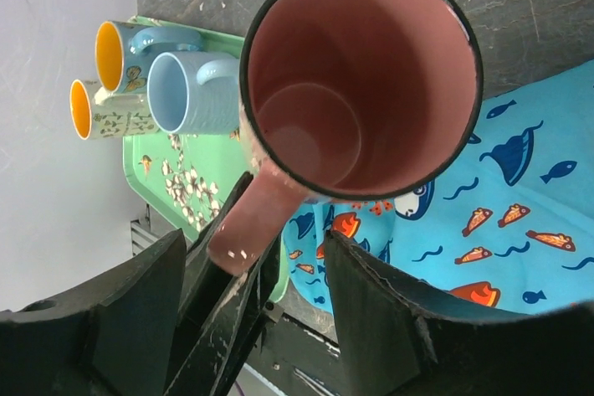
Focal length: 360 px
Q: If you extend the line from the light blue mug at pixel [193, 92] through the pink mug at pixel [361, 73] beyond the pink mug at pixel [361, 73], does it keep heading right or left horizontally?
A: right
Q: Suppose two grippers wait at opposite side edges of the image. Which one, right or left, has the longer reach to the green floral tray at pixel [184, 169]?
A: right
Q: To close the gap between the pink mug at pixel [361, 73] and the light blue mug at pixel [193, 92] by moving only the light blue mug at pixel [193, 92], which way should the arm slide it in the image, right or left?
A: right
